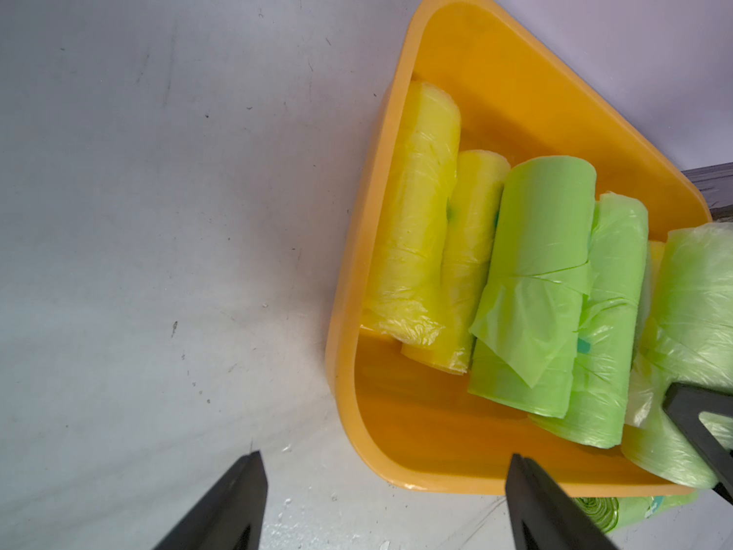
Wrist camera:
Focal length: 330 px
Question: How deep is the yellow roll seen at 483,168 relative to the fingertips, in the gripper's pointing direction in centimetres? Leave out the unit.
Answer: 15.4

Question: find the forward offset of the green roll seen at 721,260 from the fingertips along the approach axis
Report lengths in centimetres. Leave out the unit.
Answer: 11.5

Question: how much do we translate the arm in the plane perpendicular to the gripper's axis to target the yellow roll seen at 483,168
Report lengths in centimetres.
Answer: right 5.2 / up 5.8

Question: For alignment with the green roll seen at 721,260, how should the TCP move sideways and vertically in the tool frame in centimetres?
Answer: right 18.6 / up 1.6

